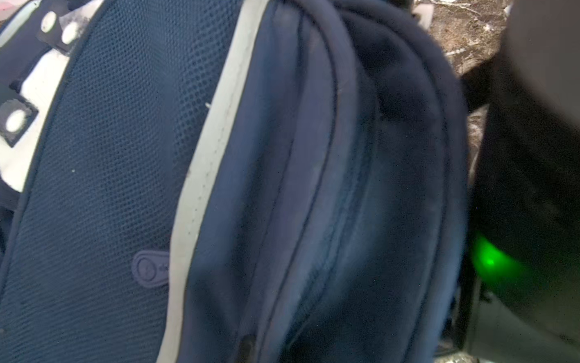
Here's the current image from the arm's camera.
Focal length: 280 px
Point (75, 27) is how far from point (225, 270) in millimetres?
217 mm
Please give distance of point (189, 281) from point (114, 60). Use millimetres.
92 mm
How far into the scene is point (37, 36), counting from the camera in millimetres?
203 mm
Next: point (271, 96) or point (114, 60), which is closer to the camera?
Point (271, 96)
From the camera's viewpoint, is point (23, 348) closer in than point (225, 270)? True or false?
False
